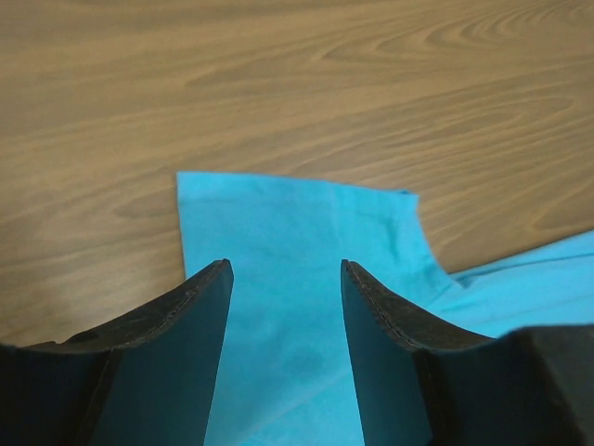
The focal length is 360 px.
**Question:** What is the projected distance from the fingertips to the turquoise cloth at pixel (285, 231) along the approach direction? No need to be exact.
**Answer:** roughly 69 mm

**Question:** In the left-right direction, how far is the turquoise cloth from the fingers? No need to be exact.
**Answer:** 3 mm to the left

